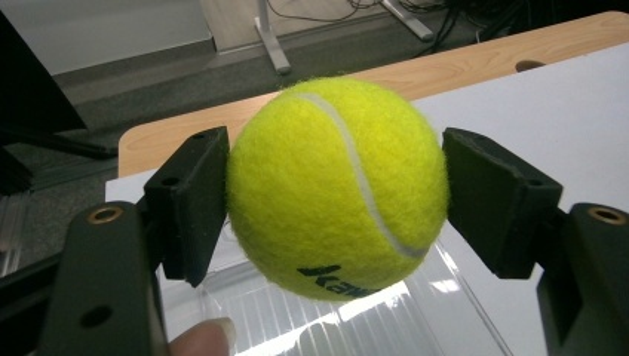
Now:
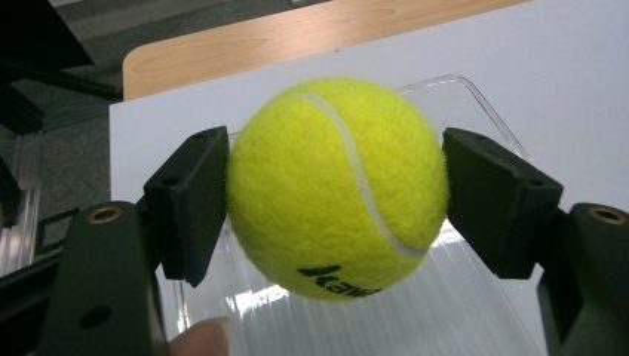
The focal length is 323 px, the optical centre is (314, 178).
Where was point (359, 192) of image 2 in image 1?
moved
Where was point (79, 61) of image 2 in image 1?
[72, 125]
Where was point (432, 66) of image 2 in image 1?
hidden
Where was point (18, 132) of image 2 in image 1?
[4, 193]
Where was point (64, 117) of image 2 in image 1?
[52, 177]
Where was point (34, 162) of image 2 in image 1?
[18, 222]
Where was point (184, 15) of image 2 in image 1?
[175, 80]
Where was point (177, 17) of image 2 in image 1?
[168, 82]
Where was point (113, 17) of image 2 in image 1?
[108, 82]
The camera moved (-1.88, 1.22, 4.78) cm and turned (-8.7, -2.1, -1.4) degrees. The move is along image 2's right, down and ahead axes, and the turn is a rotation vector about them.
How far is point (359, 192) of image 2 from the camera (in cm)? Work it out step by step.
In image 1: it moved, so can't triangulate
Depth ~ 6.5 cm
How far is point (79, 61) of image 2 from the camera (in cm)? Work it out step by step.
In image 1: (72, 125)
Lens distortion: small
With the camera's turn undone = (72, 125) rotated by (8.7, 2.1, 1.4) degrees = (83, 69)
Parallax in y = 69 - 61 = 8 px, too small to triangulate
Depth ~ 106.9 cm
